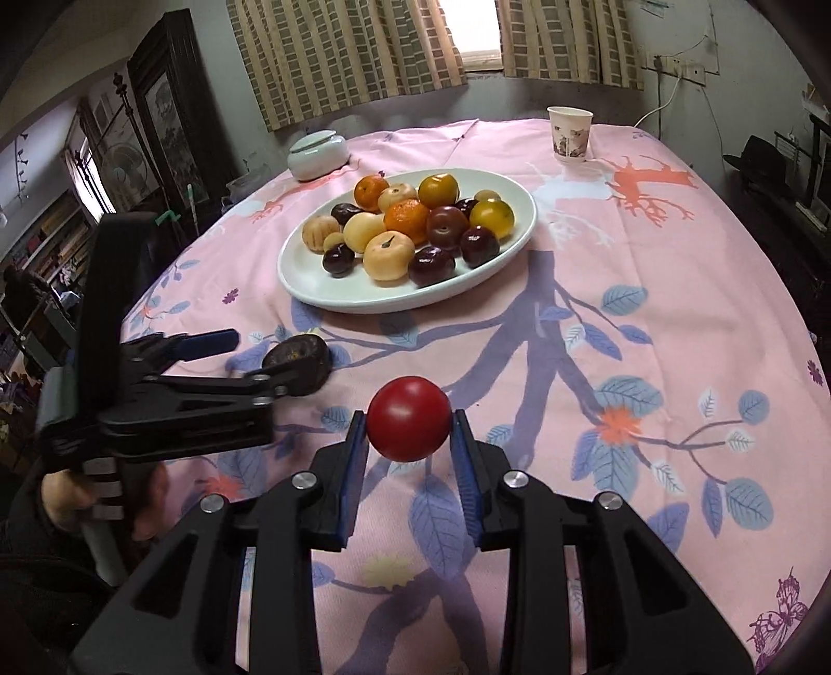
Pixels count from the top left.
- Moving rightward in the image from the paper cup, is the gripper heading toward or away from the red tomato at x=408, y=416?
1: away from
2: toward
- 1
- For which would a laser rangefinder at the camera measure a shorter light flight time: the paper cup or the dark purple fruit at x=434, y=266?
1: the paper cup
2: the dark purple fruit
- 2
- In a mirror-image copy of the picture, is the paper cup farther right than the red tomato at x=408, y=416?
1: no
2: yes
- 1
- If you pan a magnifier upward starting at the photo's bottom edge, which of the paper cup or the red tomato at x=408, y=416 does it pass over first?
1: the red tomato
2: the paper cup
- 1
